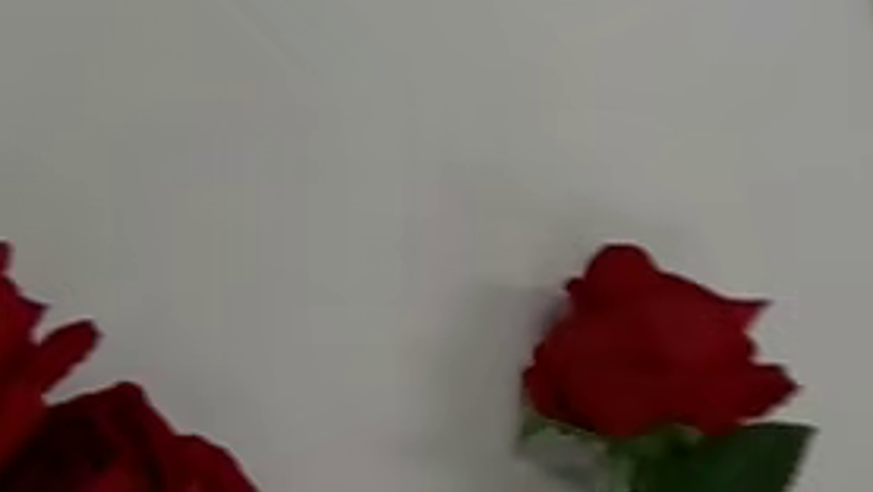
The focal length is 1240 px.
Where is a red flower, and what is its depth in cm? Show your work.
Location: (625, 342)
Edge pixels: (558, 319), (769, 409)
Size in pixels = √((769 - 558)² + (409 - 319)²) = 229 px
Real size ≈ 7.5 cm
Depth = focal length × real size / size in pixels = 1240 × 7.5 / 229 = 40.6 cm
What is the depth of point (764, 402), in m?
0.408
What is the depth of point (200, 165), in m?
0.385
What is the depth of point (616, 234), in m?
0.483
